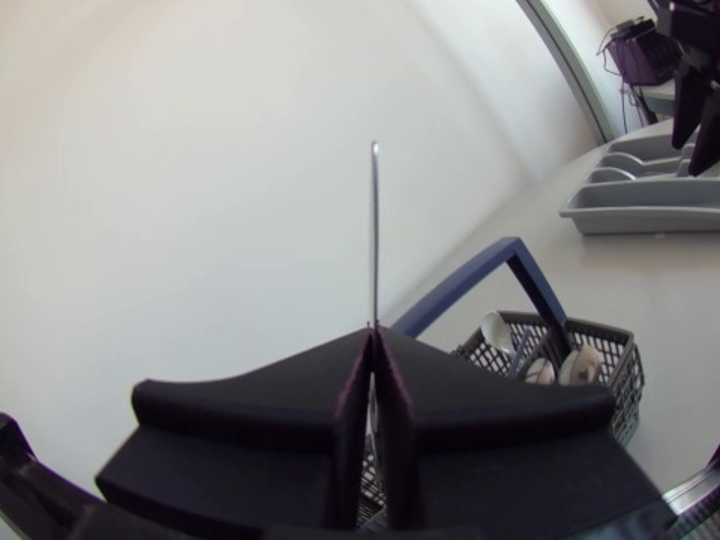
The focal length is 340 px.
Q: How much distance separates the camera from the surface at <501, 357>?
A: roughly 28.8 cm
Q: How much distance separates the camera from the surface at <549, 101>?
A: roughly 92.5 cm
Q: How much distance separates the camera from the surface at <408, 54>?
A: roughly 74.2 cm
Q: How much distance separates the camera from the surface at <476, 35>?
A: roughly 81.4 cm
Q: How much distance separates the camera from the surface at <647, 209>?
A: roughly 33.6 cm
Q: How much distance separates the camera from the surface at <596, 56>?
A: roughly 95.4 cm
